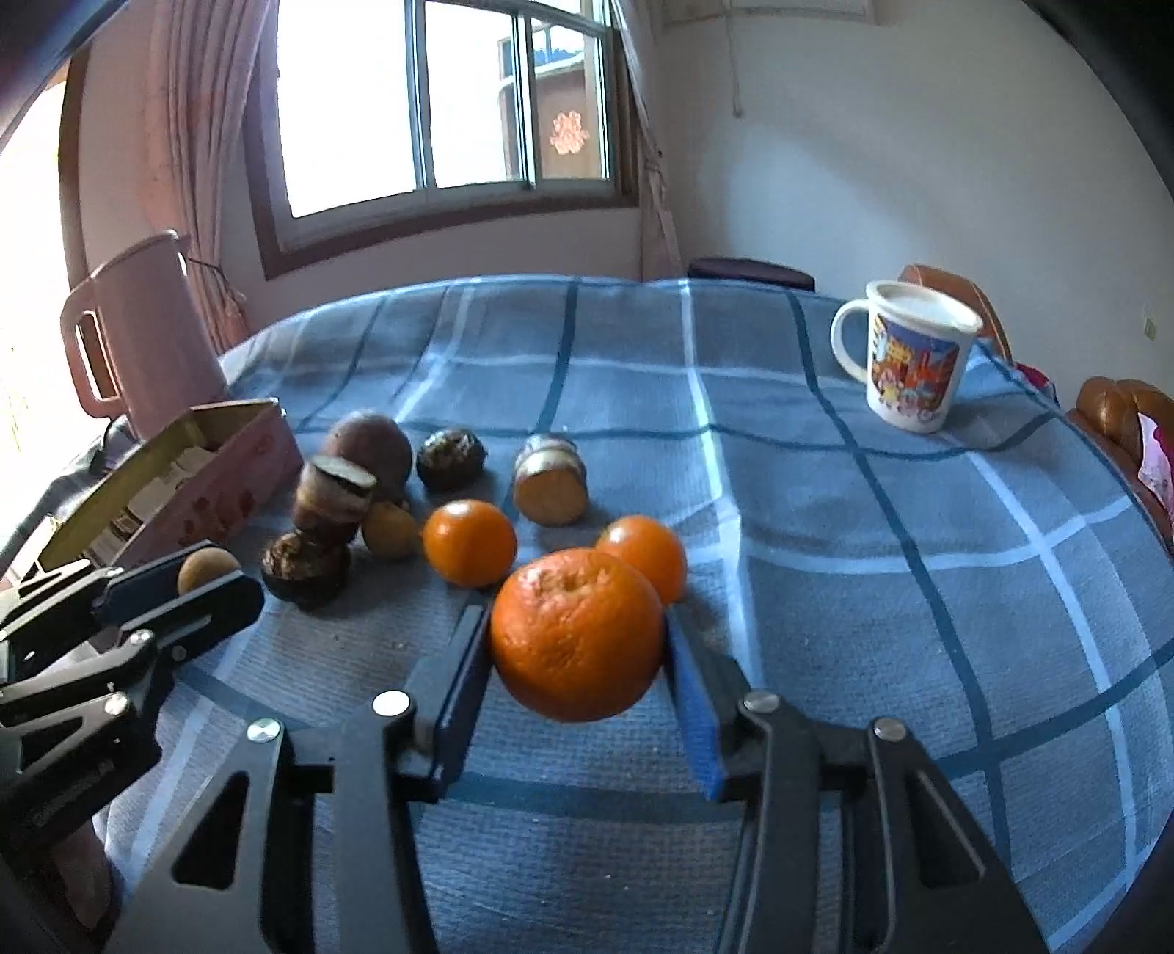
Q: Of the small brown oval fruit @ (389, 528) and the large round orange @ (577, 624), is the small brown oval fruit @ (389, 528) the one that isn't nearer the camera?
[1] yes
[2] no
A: [1]
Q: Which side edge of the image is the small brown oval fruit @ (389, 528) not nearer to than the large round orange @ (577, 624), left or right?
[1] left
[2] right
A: [2]
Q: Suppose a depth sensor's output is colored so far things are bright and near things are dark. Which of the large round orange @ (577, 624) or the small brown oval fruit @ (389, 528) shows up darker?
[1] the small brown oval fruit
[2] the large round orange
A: [2]
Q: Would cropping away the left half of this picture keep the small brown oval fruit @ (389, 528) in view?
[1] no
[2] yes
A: [1]
